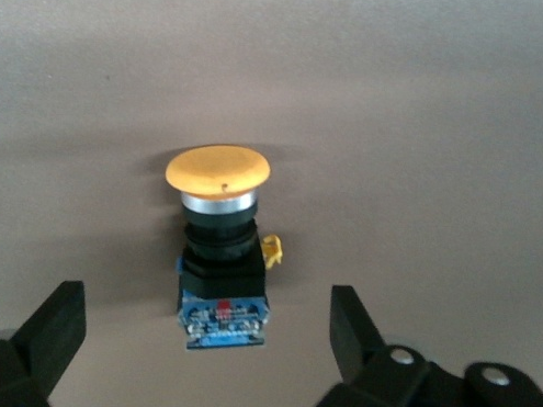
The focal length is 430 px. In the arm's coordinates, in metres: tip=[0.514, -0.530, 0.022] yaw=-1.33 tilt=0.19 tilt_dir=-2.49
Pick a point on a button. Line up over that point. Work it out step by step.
Button: pixel (219, 248)
Spot straight below the gripper: (208, 309)
Gap right in the picture ≈ 0.005 m
Gap up in the picture ≈ 0.026 m
Picture right, in the arm's axes = (cos(yaw), sin(yaw)) = (cos(-1.33), sin(-1.33)) = (0.238, -0.971)
Picture up, in the arm's axes = (-sin(yaw), cos(yaw)) = (0.971, 0.238)
Move = gap right × picture right + gap up × picture up = 0.005 × (0.238, -0.971) + 0.026 × (0.971, 0.238) = (0.026, 0.001) m
Target = tip + move = (0.514, -0.530) + (0.026, 0.001) = (0.540, -0.529) m
Distance to move = √(0.026² + 0.001²) = 0.026 m
Lined up before moving (within 0.02 m)? 0.026 ≥ 0.02, so no
